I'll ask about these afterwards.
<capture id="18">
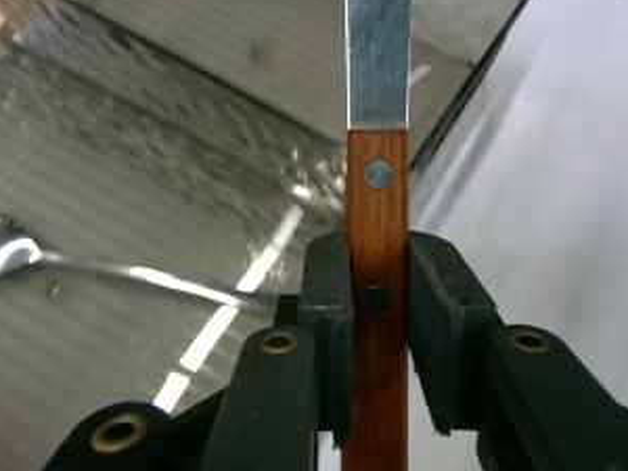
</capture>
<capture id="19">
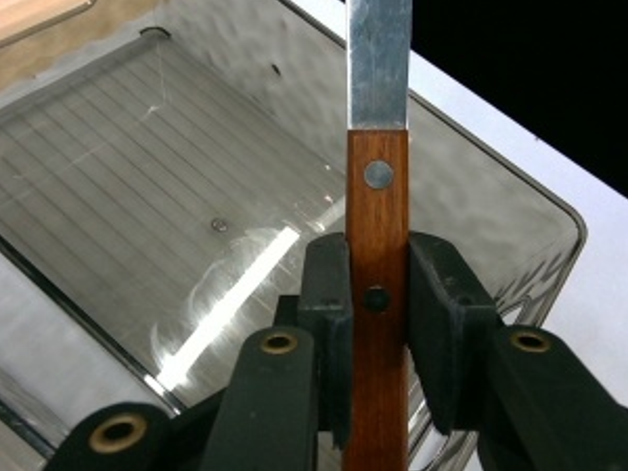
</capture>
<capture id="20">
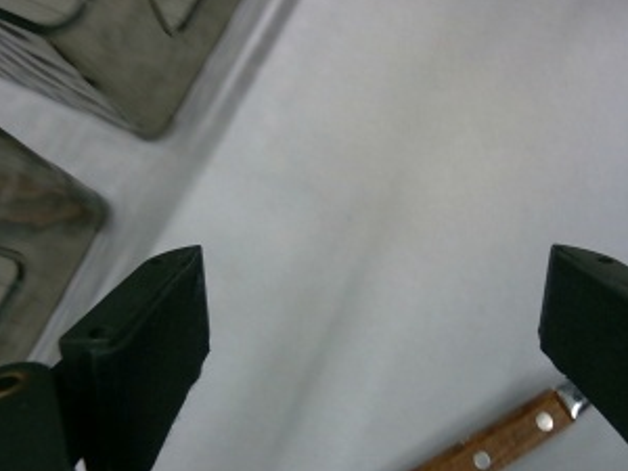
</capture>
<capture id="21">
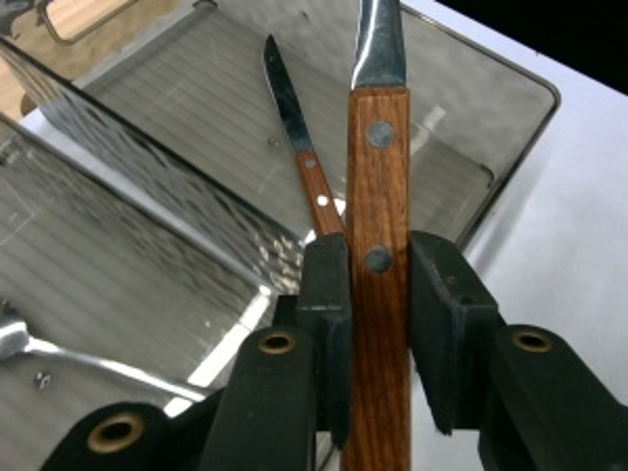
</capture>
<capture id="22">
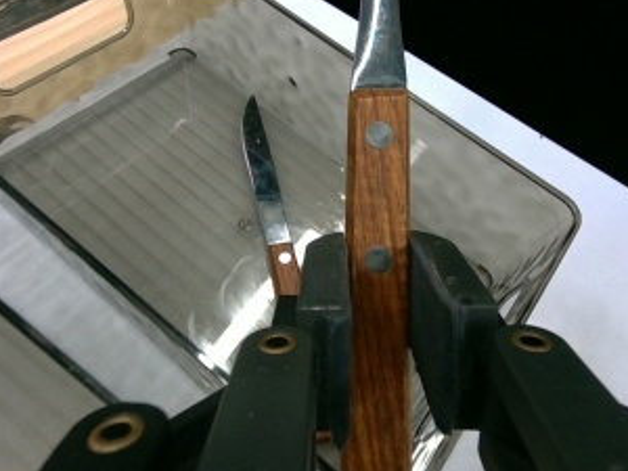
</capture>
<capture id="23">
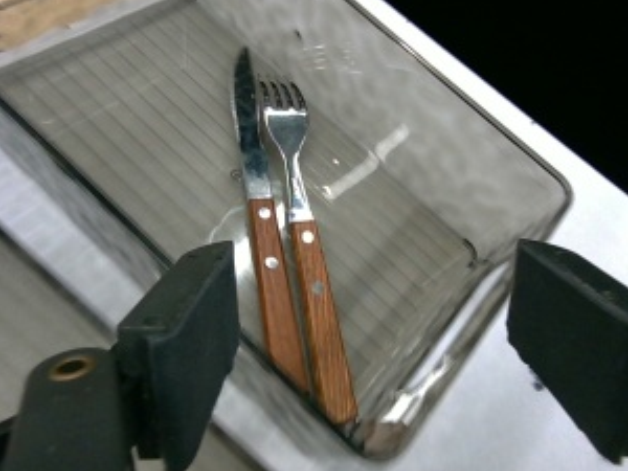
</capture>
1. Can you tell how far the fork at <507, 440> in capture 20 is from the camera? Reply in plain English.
Roughly 16 centimetres from the viewpoint.
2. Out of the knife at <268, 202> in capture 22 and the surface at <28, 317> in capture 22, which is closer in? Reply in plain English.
The surface at <28, 317> in capture 22 is nearer.
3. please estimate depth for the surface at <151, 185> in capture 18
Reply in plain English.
25 centimetres or so.
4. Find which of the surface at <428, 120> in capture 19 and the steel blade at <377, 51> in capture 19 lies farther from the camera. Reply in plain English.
I think the surface at <428, 120> in capture 19.
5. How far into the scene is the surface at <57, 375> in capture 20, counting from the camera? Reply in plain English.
It's about 7 centimetres away.
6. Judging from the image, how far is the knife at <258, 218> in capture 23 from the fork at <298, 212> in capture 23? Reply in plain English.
They're about 2 centimetres apart.
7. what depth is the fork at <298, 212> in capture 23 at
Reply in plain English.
I'd say 24 centimetres.
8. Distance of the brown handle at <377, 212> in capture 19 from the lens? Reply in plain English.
Maybe 9 centimetres.
